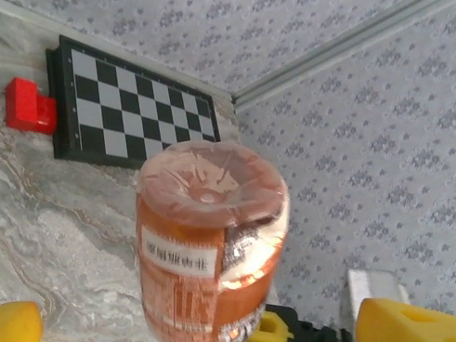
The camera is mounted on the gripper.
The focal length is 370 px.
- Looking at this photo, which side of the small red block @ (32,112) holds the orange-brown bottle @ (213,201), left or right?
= right
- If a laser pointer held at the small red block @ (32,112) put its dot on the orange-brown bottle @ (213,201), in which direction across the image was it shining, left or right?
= right
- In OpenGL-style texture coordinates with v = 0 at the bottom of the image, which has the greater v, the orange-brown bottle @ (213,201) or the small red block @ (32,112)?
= the small red block
